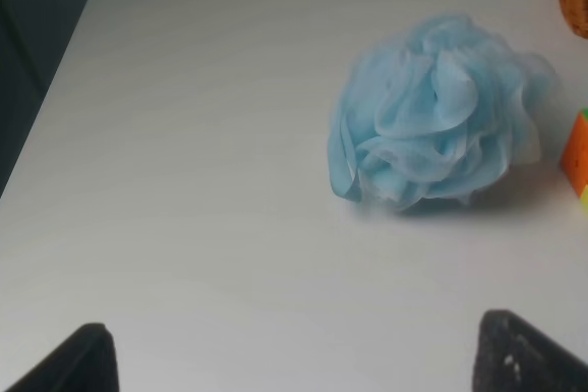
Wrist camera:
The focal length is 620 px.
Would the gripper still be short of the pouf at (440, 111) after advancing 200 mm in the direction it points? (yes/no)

yes

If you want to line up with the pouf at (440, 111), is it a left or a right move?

right

